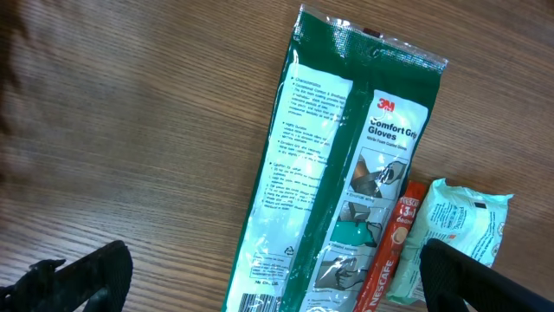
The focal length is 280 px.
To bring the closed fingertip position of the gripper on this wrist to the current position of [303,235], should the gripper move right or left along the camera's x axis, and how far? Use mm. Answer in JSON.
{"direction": "right", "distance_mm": 23}

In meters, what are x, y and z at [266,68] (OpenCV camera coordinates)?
(-0.010, -0.072, 0.229)

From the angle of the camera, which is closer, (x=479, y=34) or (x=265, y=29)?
(x=265, y=29)

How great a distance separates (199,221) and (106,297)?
6.47 inches

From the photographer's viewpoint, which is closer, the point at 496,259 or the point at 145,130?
the point at 145,130

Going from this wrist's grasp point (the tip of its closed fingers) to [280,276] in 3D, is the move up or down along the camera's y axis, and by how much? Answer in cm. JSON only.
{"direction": "down", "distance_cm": 7.1}

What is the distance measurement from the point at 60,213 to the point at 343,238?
23.8 centimetres

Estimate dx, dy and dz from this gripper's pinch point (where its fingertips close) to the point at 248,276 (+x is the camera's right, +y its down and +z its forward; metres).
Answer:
(-0.024, 0.069, 0.146)

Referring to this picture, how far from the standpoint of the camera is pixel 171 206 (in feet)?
0.78

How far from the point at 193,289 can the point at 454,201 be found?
0.24m

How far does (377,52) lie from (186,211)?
0.682 feet

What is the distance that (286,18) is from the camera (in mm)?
225

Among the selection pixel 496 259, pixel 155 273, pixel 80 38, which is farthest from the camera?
pixel 496 259

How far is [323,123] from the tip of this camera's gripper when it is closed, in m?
0.15

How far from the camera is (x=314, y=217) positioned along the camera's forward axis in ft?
0.79

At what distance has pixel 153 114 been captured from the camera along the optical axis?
0.735 feet

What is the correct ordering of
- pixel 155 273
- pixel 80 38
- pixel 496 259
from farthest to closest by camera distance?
pixel 496 259 → pixel 155 273 → pixel 80 38

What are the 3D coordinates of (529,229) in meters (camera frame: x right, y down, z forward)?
(0.264, 0.076, 0.292)

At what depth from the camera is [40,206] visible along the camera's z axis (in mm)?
224

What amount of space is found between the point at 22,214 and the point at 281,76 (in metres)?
0.23

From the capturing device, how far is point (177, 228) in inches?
9.54

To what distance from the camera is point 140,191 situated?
0.764 feet

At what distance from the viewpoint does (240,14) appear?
22.0 cm

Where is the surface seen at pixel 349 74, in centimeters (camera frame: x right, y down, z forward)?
(5.7, -6.5, 22.4)

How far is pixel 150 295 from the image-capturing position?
250mm

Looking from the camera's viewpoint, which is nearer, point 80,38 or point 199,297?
point 80,38

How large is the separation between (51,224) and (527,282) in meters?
0.47
